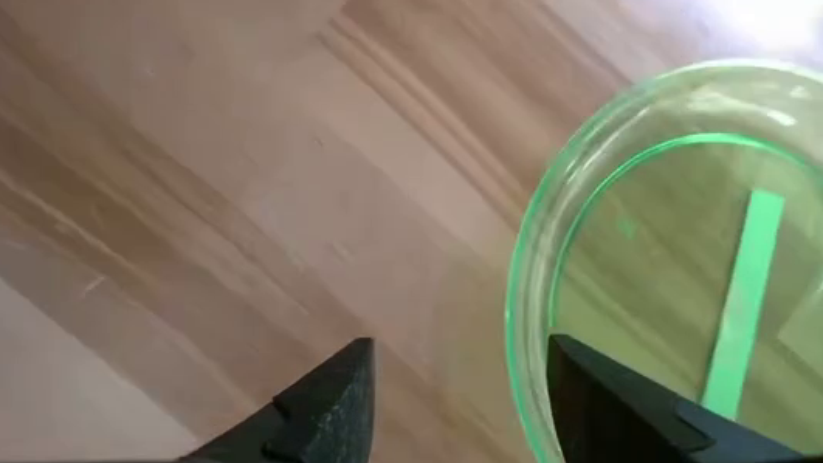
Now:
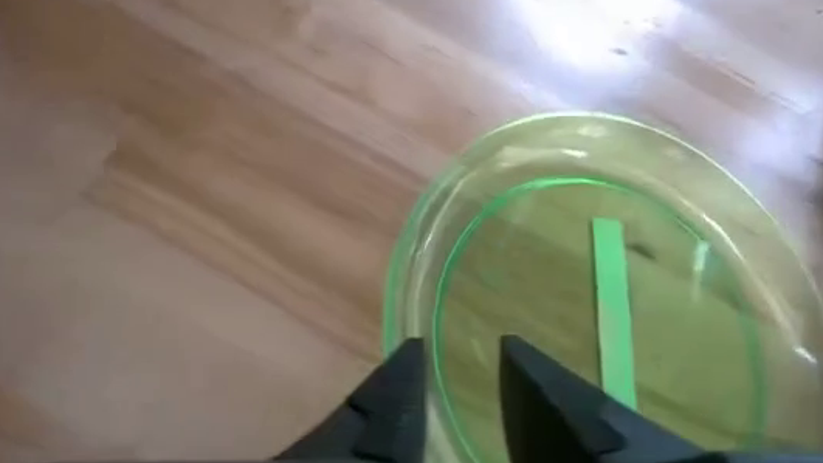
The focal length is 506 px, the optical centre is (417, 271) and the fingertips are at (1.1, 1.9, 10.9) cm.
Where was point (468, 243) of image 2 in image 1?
[614, 185]
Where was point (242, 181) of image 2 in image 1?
[460, 54]
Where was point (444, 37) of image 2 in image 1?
out of view
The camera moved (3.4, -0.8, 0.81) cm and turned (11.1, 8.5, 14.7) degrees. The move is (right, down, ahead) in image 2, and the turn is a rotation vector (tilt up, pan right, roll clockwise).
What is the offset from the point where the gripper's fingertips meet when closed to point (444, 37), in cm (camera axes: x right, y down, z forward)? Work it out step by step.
Match in image 1: out of view, so can't triangulate
Estimated depth ≈ 19.6 cm
Right of the camera = (x - centre x) × depth / focal length = (444 - 417) × 19.6 / 506 = 1.0 cm
Down from the camera = (y - centre y) × depth / focal length = (37 - 271) × 19.6 / 506 = -9.1 cm
Offset = (right, down, depth) - fingertips = (1.0, -9.1, 19.6) - (1.1, 1.9, 10.9) = (-0.1, -11.0, 8.7) cm
Would the fingertips close on that exact spot? no
